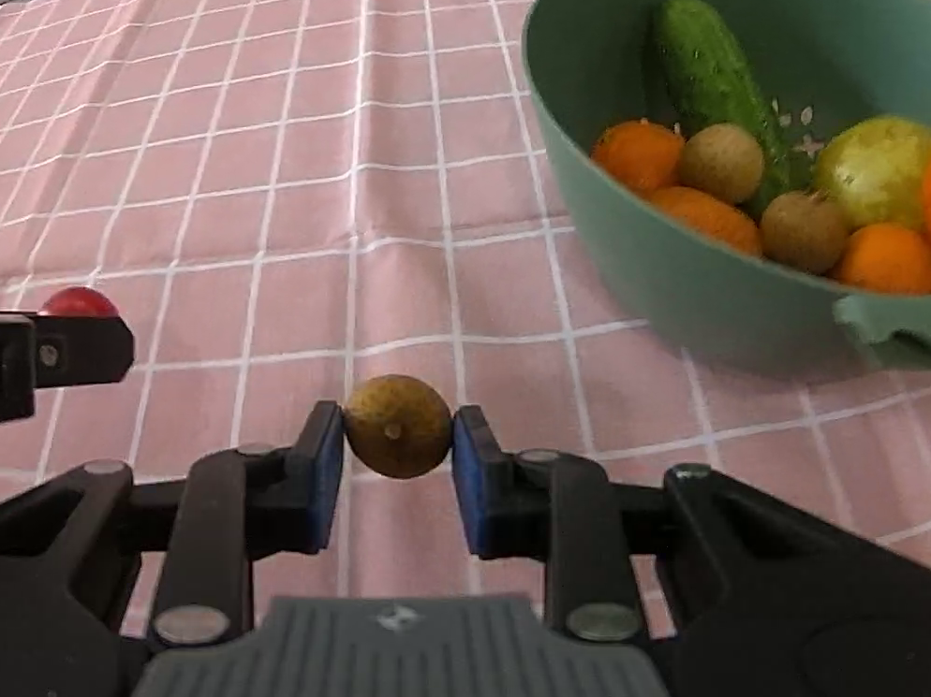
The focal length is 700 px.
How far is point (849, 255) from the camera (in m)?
0.173
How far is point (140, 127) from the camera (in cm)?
35.2
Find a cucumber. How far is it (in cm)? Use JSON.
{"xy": [710, 82], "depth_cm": 22.6}
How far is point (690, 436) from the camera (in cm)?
19.7
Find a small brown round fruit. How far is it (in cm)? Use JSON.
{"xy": [398, 420], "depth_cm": 13.2}
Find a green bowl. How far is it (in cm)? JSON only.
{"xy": [840, 40], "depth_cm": 24.6}
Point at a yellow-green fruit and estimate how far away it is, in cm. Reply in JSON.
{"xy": [871, 171], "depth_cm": 18.4}
